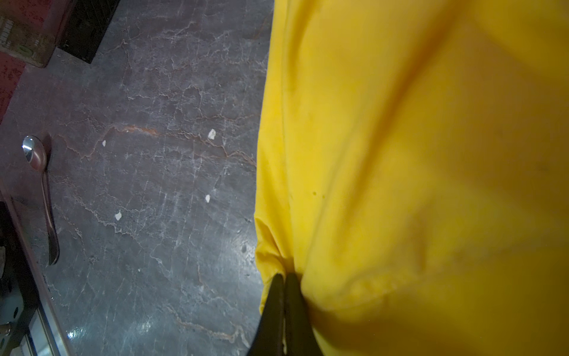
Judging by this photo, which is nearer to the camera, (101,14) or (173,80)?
(173,80)

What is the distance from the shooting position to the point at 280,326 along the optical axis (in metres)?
0.06

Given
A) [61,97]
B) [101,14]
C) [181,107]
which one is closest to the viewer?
[181,107]

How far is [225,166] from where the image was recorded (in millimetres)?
138

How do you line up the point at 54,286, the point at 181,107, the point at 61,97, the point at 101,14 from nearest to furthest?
the point at 181,107, the point at 54,286, the point at 101,14, the point at 61,97

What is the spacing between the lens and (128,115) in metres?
0.20

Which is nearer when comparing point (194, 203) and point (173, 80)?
point (194, 203)

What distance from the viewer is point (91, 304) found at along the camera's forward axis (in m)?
0.17

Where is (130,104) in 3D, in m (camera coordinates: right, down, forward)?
(-0.150, -0.064, 0.198)

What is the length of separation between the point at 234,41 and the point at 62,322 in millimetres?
284

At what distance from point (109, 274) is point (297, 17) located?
235 mm

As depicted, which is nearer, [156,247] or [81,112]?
[156,247]

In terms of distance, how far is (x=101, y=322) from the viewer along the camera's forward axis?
0.16m

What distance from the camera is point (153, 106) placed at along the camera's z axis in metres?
0.18

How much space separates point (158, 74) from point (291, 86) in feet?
0.48

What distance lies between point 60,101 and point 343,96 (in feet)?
1.21

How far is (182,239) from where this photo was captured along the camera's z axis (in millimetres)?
143

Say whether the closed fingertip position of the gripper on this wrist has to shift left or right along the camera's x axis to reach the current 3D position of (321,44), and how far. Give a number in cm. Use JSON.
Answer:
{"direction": "right", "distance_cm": 2.4}

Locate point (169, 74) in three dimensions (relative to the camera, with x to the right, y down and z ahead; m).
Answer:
(-0.101, -0.084, 0.180)

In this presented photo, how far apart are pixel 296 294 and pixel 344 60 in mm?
108

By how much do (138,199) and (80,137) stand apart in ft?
0.45

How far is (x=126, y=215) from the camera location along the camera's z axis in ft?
0.57

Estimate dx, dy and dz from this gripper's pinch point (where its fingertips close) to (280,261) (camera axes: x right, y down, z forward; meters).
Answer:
(0.001, -0.008, 0.007)

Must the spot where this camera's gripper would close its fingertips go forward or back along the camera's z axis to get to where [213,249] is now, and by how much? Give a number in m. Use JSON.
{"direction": "forward", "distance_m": 0.037}

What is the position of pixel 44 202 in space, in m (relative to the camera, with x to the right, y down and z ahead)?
(-0.275, 0.032, 0.231)

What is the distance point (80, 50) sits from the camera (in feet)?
0.78

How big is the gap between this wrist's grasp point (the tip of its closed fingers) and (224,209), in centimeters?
6.0
